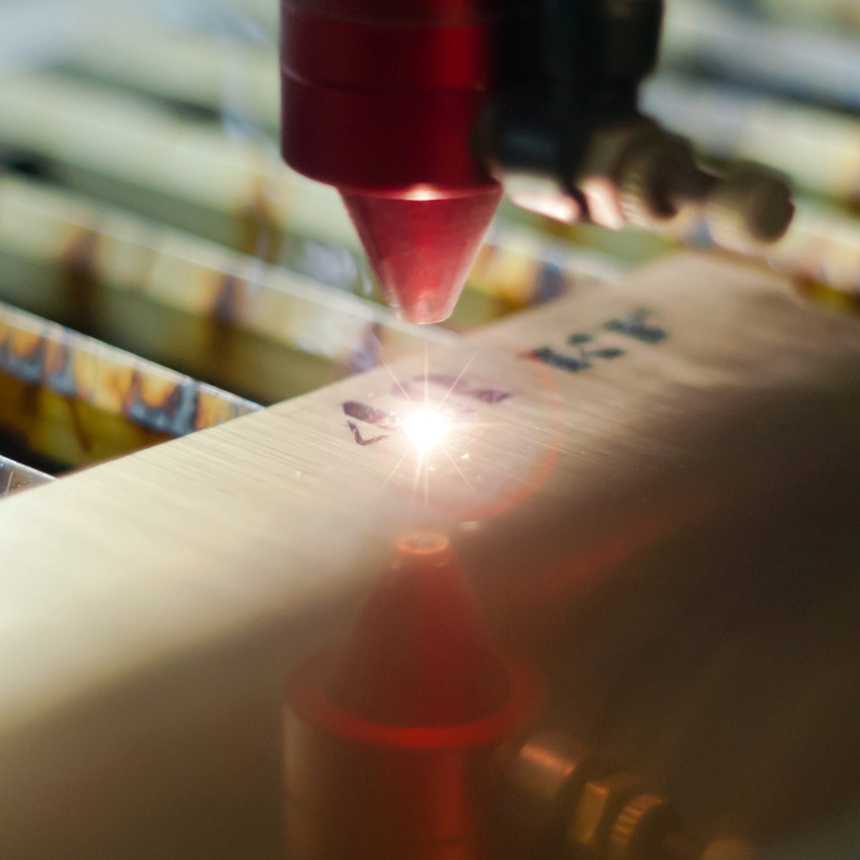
depth at the air assist nozzle at (423, 245)	0.33 meters
depth at the knurled brass knob at (750, 208)	0.31 meters
depth at pixel (538, 461)	0.37 meters
depth at pixel (529, 41)	0.32 meters
